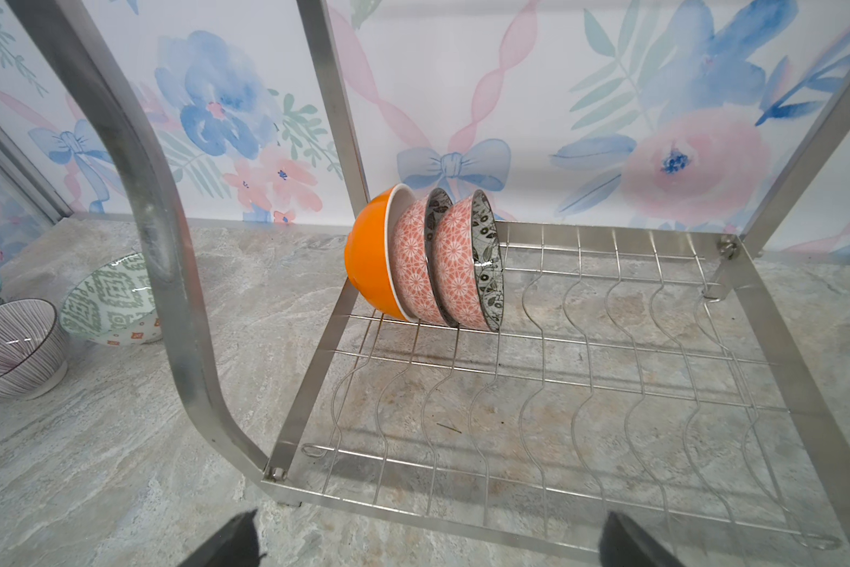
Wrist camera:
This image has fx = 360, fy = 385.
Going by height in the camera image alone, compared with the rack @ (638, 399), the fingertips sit lower.
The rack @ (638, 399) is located 0.30 metres from the end effector's fingertips.
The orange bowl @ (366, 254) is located 0.24 metres from the end effector's fingertips.
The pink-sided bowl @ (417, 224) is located 0.23 metres from the end effector's fingertips.
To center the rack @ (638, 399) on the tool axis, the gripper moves 0.19 metres right and 0.12 metres down.
